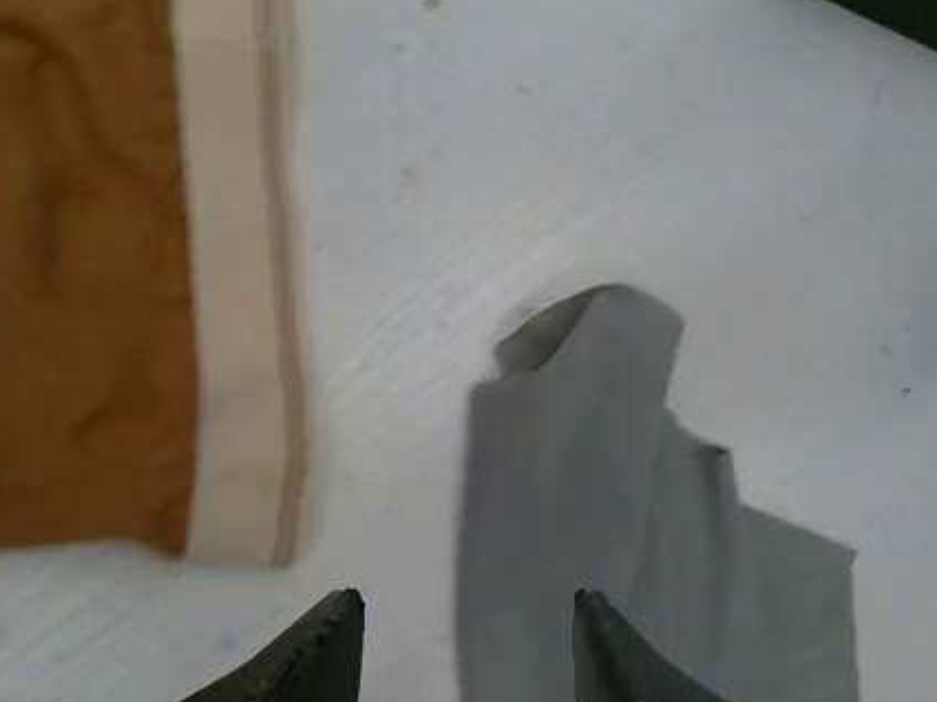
(1) Which way, and how far, should the hand shift sideways to be centered on the grey cloth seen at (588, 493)? Round it.
Solution: Approximately 4 cm to the right.
(2) What is the depth value of the grey cloth? Round it.
Solution: 33 cm or so.
